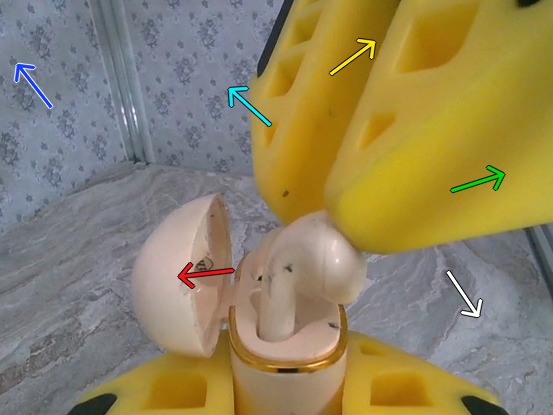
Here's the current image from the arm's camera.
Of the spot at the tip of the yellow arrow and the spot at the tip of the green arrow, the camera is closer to the spot at the tip of the green arrow.
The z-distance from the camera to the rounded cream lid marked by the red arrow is 6.5 cm.
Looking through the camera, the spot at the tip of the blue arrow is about 56.5 cm away.
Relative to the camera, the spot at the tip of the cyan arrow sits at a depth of 70.5 cm.
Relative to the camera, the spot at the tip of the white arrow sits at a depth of 38.9 cm.
